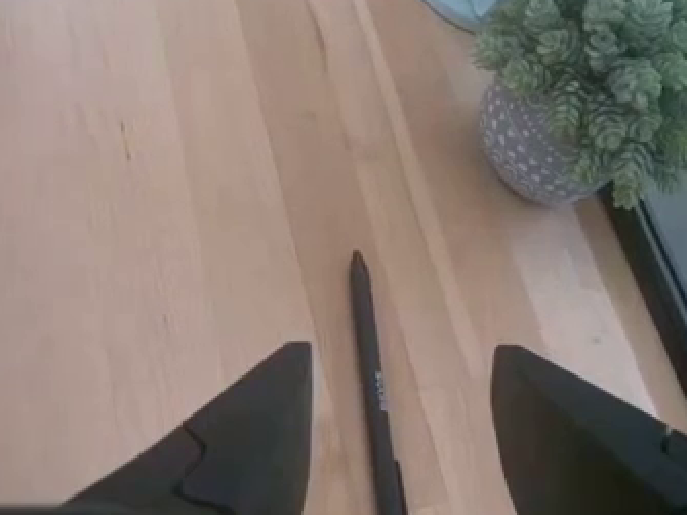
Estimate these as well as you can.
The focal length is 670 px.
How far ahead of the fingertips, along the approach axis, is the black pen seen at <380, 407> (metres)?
Still 0.165 m.
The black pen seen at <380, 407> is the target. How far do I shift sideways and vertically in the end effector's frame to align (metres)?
Shift 0.005 m to the right and 0.108 m down.
